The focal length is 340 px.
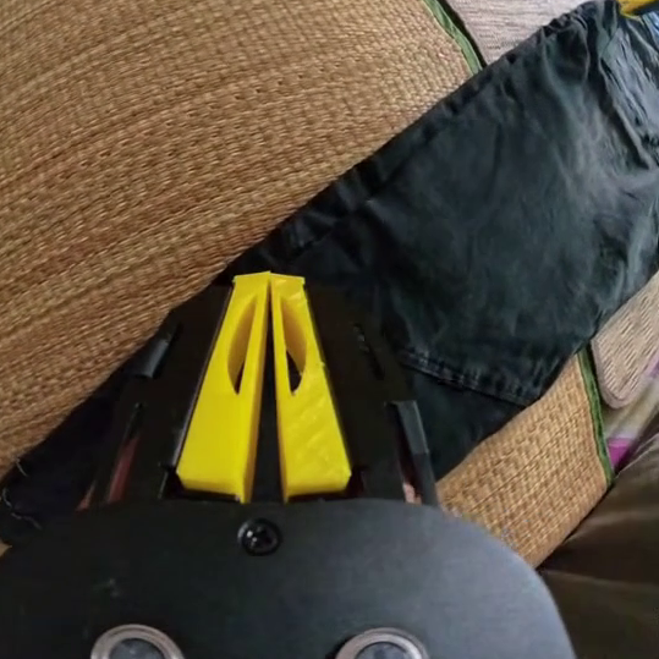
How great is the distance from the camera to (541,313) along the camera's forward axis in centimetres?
30.1

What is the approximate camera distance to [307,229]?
0.780 feet

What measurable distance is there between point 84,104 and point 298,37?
0.19 metres

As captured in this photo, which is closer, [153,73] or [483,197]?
[153,73]

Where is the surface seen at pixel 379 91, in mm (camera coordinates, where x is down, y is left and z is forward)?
(-198, -50, 248)

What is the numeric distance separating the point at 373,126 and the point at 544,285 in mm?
217

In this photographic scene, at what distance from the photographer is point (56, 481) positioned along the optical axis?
0.696 feet

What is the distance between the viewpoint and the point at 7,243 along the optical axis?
185 mm

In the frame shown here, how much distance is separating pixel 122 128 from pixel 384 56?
0.774 ft

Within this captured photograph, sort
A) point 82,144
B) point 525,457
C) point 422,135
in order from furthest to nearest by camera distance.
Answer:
1. point 525,457
2. point 422,135
3. point 82,144

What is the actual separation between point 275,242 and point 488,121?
24.6 centimetres

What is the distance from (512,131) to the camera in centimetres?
29.1

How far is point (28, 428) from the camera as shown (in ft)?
0.67

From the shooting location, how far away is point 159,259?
0.22 metres

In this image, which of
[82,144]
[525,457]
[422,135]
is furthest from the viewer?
[525,457]

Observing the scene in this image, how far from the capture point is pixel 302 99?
23.1 cm

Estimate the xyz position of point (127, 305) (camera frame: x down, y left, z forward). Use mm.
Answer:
(-14, 142, 217)

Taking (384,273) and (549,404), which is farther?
(549,404)

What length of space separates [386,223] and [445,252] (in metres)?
0.06

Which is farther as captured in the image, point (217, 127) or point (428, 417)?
point (428, 417)

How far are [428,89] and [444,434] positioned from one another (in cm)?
30.2

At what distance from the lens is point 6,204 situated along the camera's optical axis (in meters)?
0.18

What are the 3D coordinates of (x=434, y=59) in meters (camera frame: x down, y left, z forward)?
(-0.251, -0.114, 0.261)
